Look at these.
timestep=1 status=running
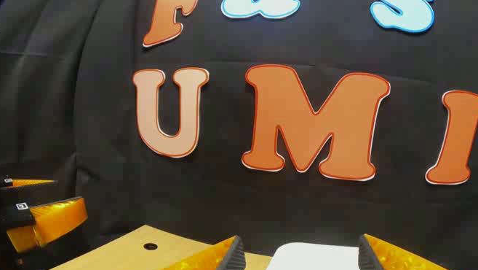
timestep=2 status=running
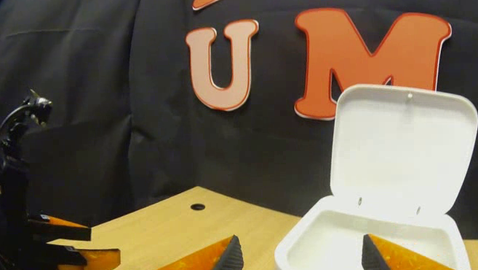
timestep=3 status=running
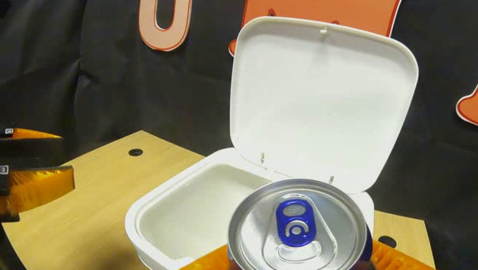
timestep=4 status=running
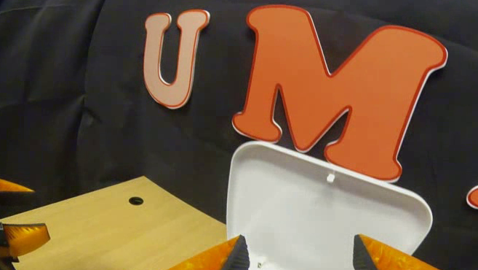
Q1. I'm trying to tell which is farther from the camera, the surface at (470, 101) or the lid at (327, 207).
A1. surface at (470, 101)

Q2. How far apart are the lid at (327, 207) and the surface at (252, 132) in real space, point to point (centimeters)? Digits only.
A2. 29.4

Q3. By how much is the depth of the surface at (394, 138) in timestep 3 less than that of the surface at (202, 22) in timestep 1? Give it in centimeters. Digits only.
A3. 39.3

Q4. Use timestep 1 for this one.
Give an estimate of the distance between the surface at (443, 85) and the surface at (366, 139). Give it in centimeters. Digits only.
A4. 24.9

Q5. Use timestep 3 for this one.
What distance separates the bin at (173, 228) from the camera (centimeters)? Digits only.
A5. 23.9

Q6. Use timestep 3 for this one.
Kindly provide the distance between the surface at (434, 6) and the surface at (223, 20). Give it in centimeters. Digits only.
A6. 41.7

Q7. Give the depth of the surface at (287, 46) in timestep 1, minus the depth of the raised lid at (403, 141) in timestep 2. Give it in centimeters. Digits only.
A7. 26.9

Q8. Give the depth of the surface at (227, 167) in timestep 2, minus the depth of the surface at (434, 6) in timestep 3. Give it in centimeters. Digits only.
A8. 53.6

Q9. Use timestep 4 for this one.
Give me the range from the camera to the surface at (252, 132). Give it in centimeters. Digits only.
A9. 45.7

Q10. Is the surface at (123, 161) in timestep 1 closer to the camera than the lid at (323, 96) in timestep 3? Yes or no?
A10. No

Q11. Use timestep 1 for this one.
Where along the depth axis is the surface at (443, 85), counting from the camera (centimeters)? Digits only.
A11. 37.4

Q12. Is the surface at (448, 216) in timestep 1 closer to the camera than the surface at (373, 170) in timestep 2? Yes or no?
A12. No

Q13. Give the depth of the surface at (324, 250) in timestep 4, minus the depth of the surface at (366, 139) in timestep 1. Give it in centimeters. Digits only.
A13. -27.5

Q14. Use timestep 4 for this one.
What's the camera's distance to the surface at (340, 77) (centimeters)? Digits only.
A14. 31.8

